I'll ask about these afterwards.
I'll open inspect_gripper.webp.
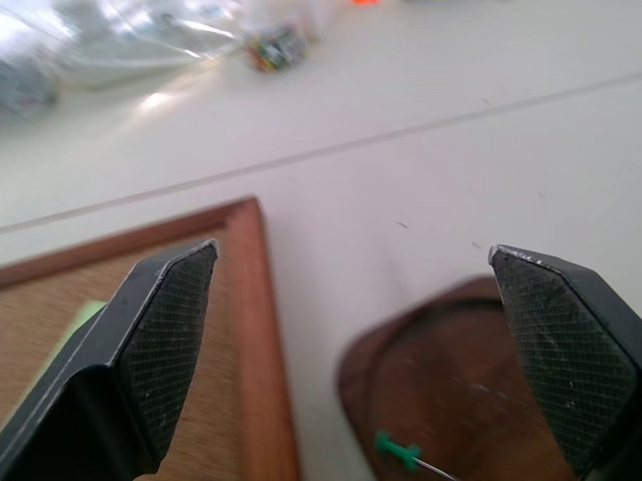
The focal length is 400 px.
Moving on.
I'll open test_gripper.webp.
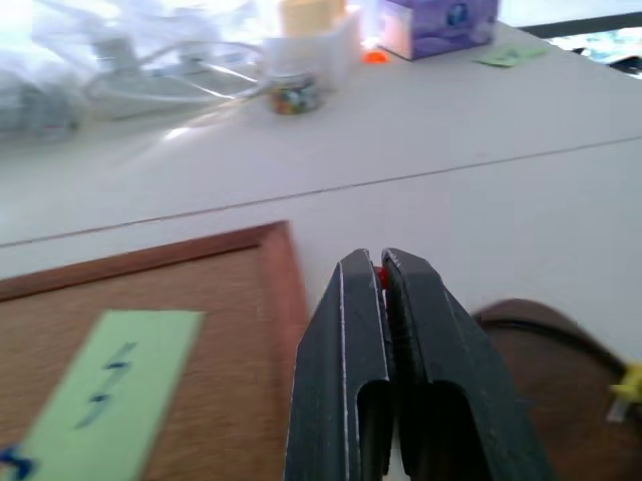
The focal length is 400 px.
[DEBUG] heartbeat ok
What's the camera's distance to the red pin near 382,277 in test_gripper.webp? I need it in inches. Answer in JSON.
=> {"result_in": 3.3}
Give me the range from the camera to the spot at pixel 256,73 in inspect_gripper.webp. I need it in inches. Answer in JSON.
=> {"result_in": 15.1}
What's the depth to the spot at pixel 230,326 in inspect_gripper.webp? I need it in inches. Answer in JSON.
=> {"result_in": 6.7}
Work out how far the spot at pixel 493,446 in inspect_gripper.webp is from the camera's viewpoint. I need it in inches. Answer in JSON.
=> {"result_in": 4.7}
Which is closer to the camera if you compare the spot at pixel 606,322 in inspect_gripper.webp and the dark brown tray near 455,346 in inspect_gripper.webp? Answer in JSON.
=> {"result": "spot at pixel 606,322 in inspect_gripper.webp"}
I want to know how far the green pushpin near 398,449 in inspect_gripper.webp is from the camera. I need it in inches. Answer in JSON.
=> {"result_in": 5.0}
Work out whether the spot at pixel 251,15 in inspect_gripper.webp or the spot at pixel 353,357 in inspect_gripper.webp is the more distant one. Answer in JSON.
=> {"result": "spot at pixel 251,15 in inspect_gripper.webp"}
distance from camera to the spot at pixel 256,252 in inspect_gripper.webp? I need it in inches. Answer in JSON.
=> {"result_in": 7.6}
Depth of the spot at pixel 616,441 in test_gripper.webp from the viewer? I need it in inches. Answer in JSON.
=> {"result_in": 5.1}
